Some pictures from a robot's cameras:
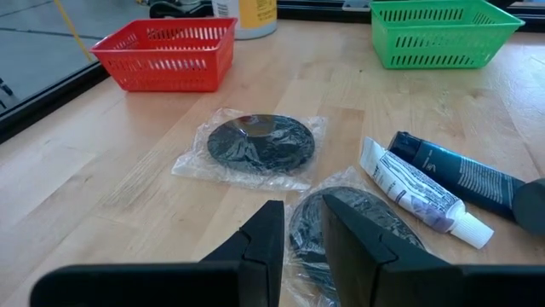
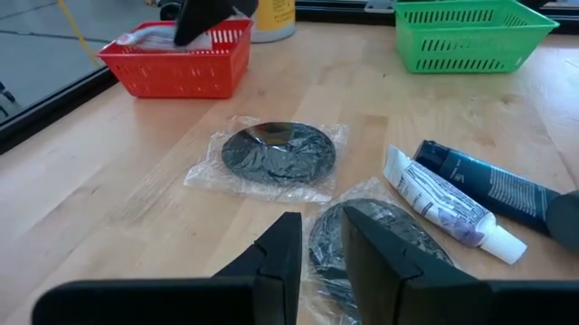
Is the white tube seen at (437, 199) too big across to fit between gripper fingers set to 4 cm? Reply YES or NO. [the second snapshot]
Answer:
NO
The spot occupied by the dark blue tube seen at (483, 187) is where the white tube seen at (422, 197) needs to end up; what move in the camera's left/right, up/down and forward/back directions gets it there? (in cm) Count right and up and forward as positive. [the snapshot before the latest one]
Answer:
[4.8, 0.6, 0.9]
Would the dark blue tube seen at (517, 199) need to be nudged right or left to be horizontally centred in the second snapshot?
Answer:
left
